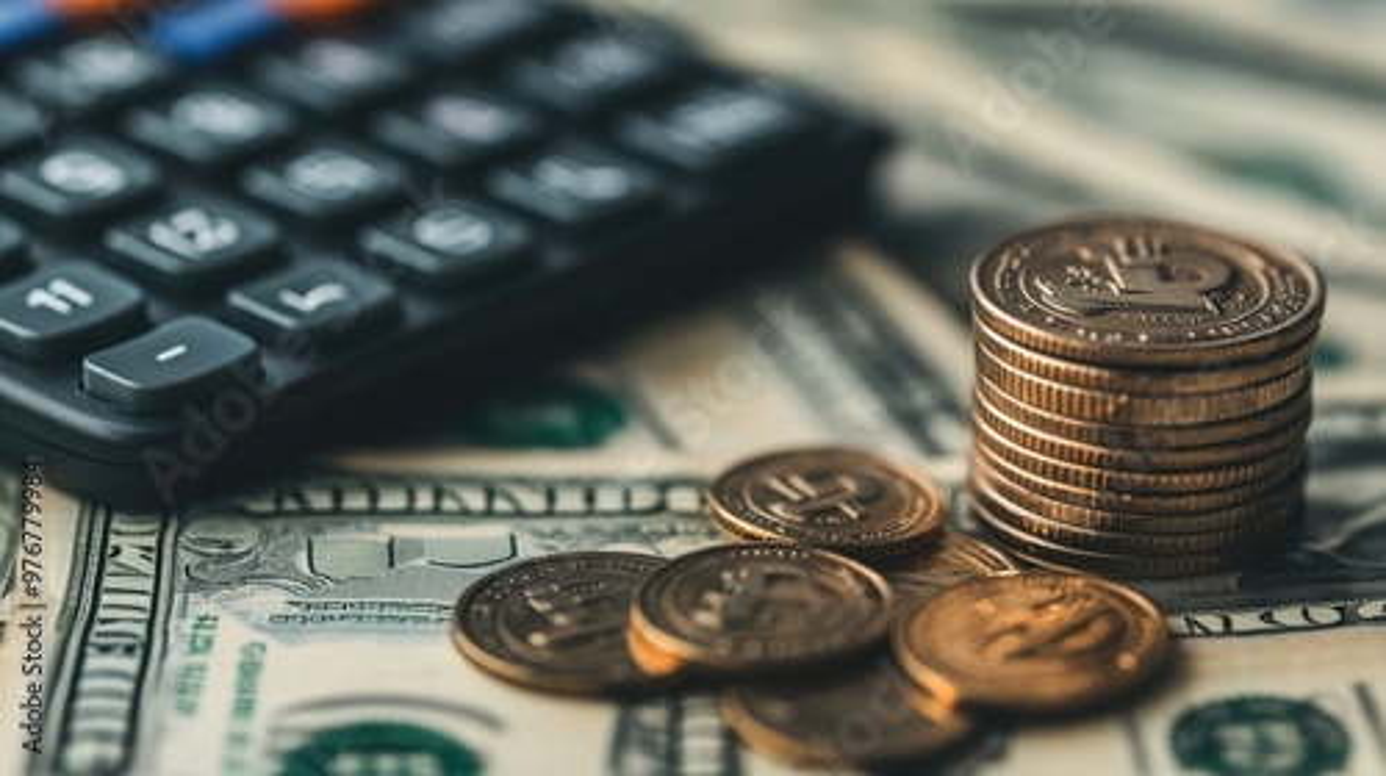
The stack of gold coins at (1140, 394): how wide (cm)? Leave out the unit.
2.3
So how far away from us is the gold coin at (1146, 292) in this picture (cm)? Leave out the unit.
24.1
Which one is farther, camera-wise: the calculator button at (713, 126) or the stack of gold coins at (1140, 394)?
calculator button
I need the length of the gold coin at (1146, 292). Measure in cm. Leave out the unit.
2.3
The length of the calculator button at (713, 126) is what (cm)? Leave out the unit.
1.5
